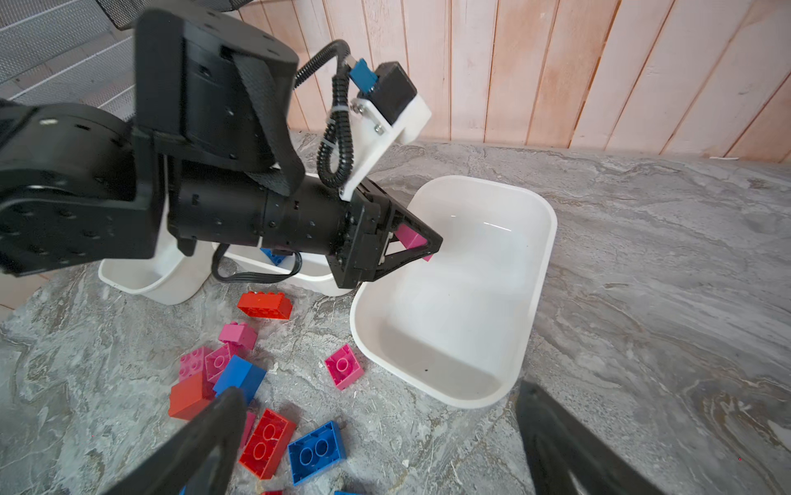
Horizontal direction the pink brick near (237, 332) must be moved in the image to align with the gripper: right.
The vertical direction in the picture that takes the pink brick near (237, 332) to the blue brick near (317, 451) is down.
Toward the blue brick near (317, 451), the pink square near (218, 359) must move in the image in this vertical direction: down.
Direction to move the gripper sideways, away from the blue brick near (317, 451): right.
